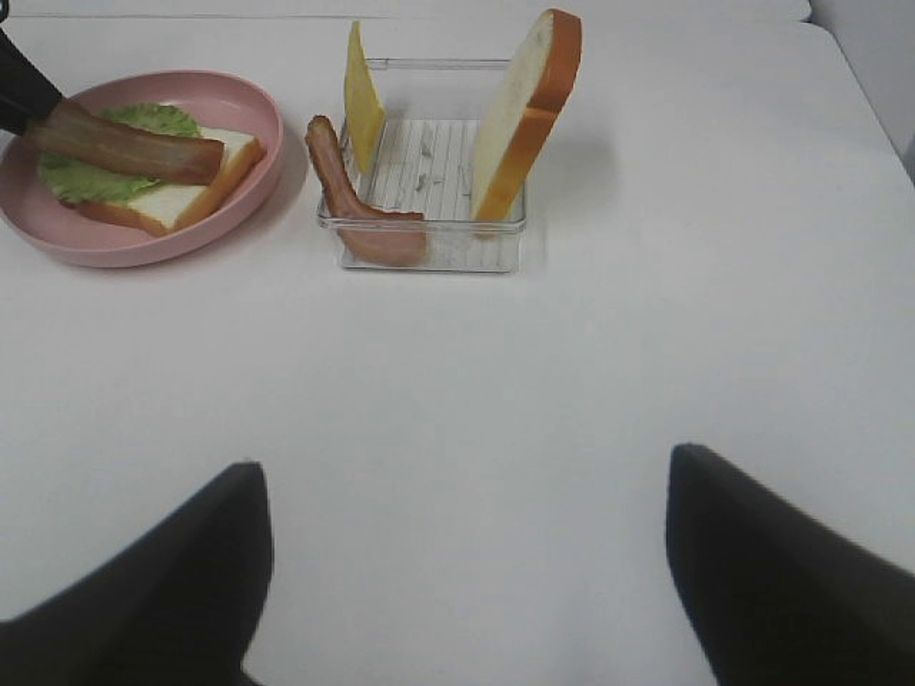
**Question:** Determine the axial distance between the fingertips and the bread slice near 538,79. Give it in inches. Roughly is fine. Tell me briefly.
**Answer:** Around 13 inches to go.

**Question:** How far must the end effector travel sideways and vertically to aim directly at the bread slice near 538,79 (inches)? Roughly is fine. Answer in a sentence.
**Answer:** The move is 2 inches to the right and 2 inches up.

